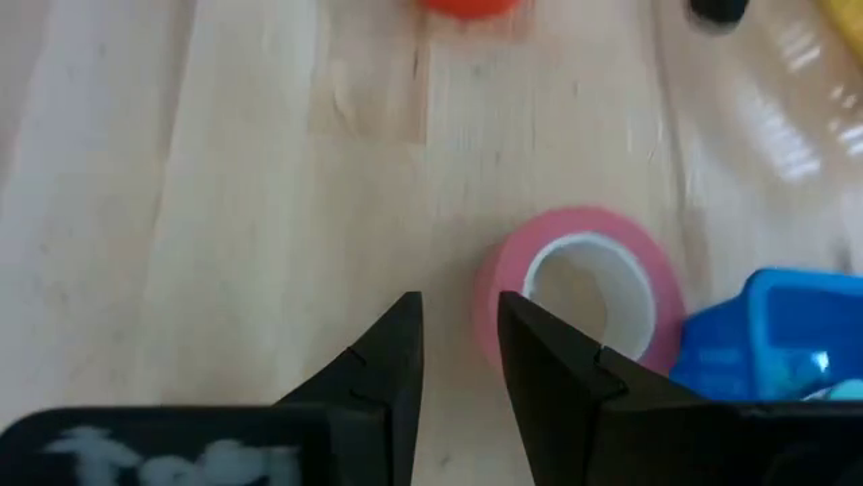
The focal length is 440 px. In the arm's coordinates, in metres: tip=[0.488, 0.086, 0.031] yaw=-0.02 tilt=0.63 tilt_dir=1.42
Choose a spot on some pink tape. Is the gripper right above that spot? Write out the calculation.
Pink tape: at (585, 292)
Where the gripper would land: (450, 327)
Offset right in the picture ≈ 0.048 m
Offset up in the picture ≈ 0.013 m
Picture right, in the arm's axes = (cos(yaw), sin(yaw)) = (cos(-0.02), sin(-0.02)) = (1.000, -0.020)
Picture up, in the arm's axes = (-sin(yaw), cos(yaw)) = (0.020, 1.000)
Move = offset right × picture right + offset up × picture up = 0.048 × (1.000, -0.020) + 0.013 × (0.020, 1.000) = (0.048, 0.012) m
New position = tip + move = (0.488, 0.086) + (0.048, 0.012) = (0.536, 0.098) m
Distance to move = √(0.048² + 0.012²) = 0.049 m
Lined up (within 0.02 m)? 0.049 ≥ 0.02, so no
